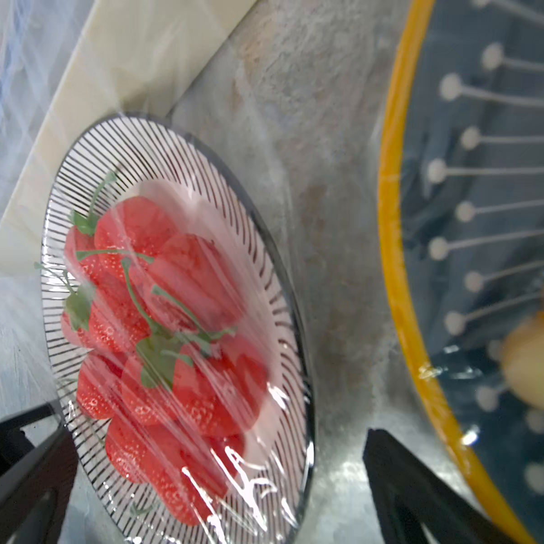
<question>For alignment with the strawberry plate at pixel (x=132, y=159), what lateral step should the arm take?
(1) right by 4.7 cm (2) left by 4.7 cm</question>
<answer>(2)</answer>
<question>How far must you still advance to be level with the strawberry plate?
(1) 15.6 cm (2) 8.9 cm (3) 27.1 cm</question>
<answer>(2)</answer>
